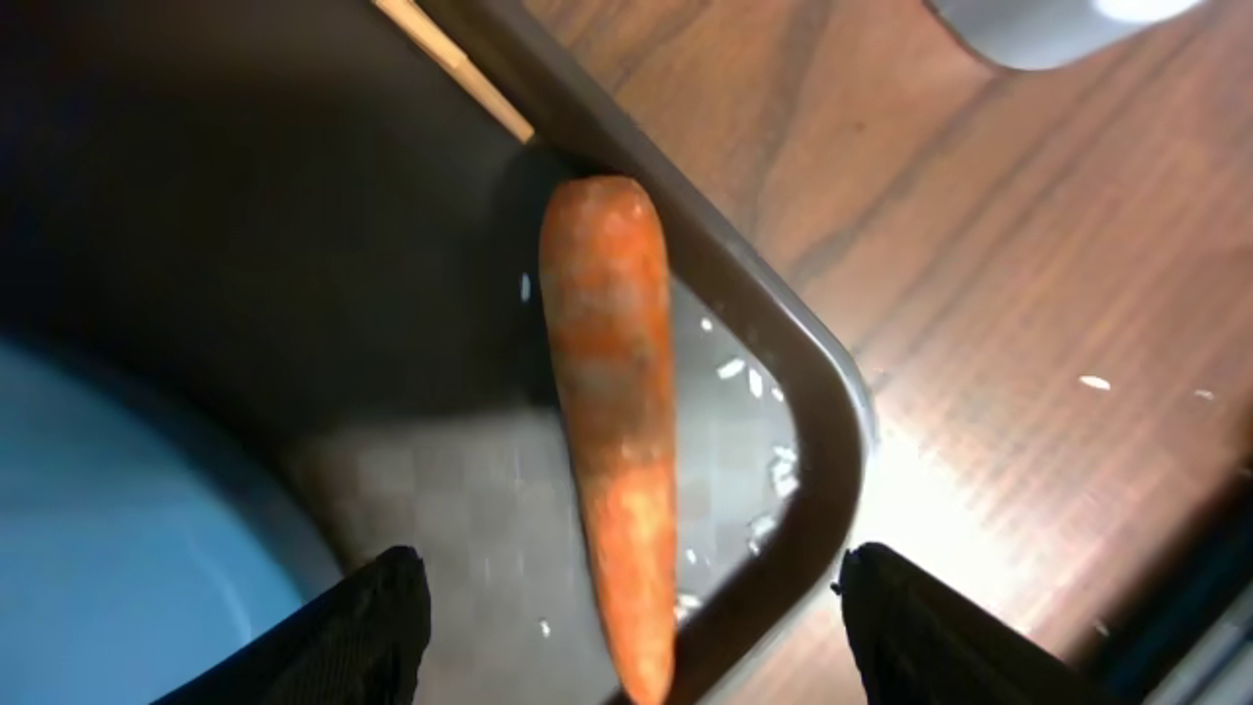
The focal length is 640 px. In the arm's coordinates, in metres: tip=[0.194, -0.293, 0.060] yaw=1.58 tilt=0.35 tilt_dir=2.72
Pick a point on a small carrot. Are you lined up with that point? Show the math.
Small carrot: pixel (611, 431)
Where the gripper would land: (597, 484)
Error right in the picture ≈ 0.003 m
Error up in the picture ≈ 0.012 m
Picture right, in the arm's axes = (cos(yaw), sin(yaw)) = (cos(1.58), sin(1.58)) = (-0.009, 1.000)
Picture up, in the arm's axes = (-sin(yaw), cos(yaw)) = (-1.000, -0.009)
Move = error right × picture right + error up × picture up = 0.003 × (-0.009, 1.000) + 0.012 × (-1.000, -0.009) = (-0.012, 0.003) m
New position = tip + move = (0.194, -0.293) + (-0.012, 0.003) = (0.182, -0.290) m
Length of the move = √((-0.012)² + 0.003²) = 0.012 m
Lined up (within 0.02 m)? 0.012 < 0.02, so yes
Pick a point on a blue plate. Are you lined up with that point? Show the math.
Blue plate: pixel (118, 549)
Where the gripper would land: (597, 484)
Error right in the picture ≈ -0.106 m
Error up in the picture ≈ -0.017 m
Picture right, in the arm's axes = (cos(yaw), sin(yaw)) = (cos(1.58), sin(1.58)) = (-0.009, 1.000)
Picture up, in the arm's axes = (-sin(yaw), cos(yaw)) = (-1.000, -0.009)
Move = error right × picture right + error up × picture up = -0.106 × (-0.009, 1.000) + (-0.017) × (-1.000, -0.009) = (0.018, -0.106) m
New position = tip + move = (0.194, -0.293) + (0.018, -0.106) = (0.212, -0.399) m
Length of the move = √(0.018² + (-0.106)²) = 0.108 m
Lined up (within 0.02 m)? 0.108 ≥ 0.02, so no
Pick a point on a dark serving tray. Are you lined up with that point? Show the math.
Dark serving tray: pixel (833, 400)
Where the gripper would land: (597, 484)
Error right in the picture ≈ 0.058 m
Error up in the picture ≈ 0.014 m
Picture right, in the arm's axes = (cos(yaw), sin(yaw)) = (cos(1.58), sin(1.58)) = (-0.009, 1.000)
Picture up, in the arm's axes = (-sin(yaw), cos(yaw)) = (-1.000, -0.009)
Move = error right × picture right + error up × picture up = 0.058 × (-0.009, 1.000) + 0.014 × (-1.000, -0.009) = (-0.015, 0.058) m
New position = tip + move = (0.194, -0.293) + (-0.015, 0.058) = (0.179, -0.235) m
Length of the move = √((-0.015)² + 0.058²) = 0.060 m
Lined up (within 0.02 m)? 0.060 ≥ 0.02, so no
